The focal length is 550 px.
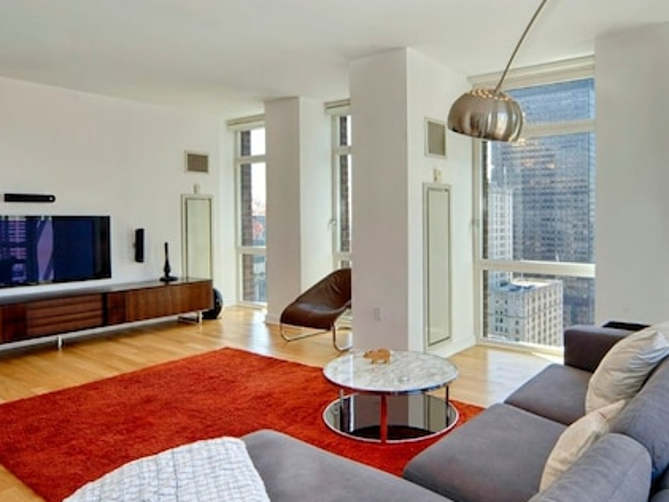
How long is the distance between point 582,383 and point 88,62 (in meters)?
4.84

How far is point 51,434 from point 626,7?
454 cm

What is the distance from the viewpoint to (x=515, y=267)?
5221mm

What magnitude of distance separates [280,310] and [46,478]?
4.07 metres

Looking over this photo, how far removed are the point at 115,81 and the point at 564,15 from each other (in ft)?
14.1

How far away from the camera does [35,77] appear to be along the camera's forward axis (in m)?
5.67

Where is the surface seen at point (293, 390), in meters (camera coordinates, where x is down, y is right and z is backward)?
(1.04, -0.30, -4.11)

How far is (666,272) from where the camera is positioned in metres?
3.86

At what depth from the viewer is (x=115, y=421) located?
11.8 feet

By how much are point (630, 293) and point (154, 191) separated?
537cm

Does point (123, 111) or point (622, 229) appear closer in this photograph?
point (622, 229)

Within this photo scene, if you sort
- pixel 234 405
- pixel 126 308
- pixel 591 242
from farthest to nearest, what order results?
1. pixel 126 308
2. pixel 591 242
3. pixel 234 405

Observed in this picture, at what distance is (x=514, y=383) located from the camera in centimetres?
409

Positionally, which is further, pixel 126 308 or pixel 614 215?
pixel 126 308

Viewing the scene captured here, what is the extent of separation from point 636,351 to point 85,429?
312 centimetres

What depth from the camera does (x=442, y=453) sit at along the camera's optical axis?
1962mm

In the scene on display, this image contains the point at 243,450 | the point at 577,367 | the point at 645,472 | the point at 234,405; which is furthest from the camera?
the point at 234,405

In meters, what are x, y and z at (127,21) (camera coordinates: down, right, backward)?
(-1.63, -1.45, -4.19)

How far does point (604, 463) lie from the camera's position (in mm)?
1093

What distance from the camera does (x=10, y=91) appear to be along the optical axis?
5.74m

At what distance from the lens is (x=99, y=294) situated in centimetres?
585

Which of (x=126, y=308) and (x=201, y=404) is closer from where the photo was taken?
(x=201, y=404)

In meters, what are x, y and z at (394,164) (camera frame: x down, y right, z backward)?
(-0.73, 0.53, -4.71)
